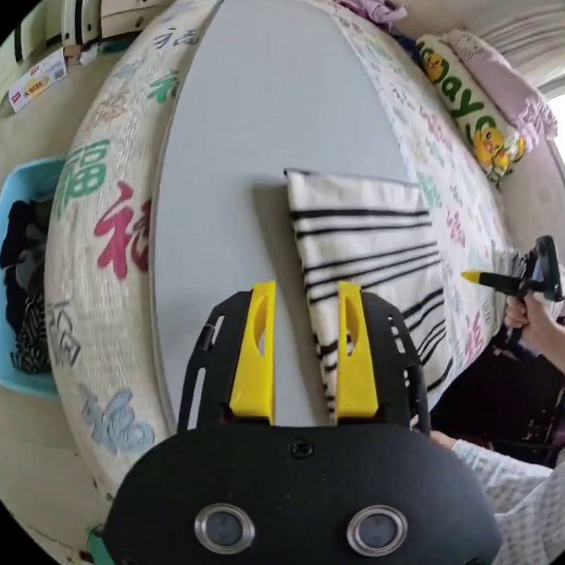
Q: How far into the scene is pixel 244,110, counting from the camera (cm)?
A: 21.9
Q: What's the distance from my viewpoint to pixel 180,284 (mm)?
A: 174
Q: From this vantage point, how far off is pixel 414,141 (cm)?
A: 38.5
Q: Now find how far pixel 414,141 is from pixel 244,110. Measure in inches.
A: 16.4
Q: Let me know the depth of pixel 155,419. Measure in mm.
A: 156
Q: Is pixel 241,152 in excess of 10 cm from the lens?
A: yes
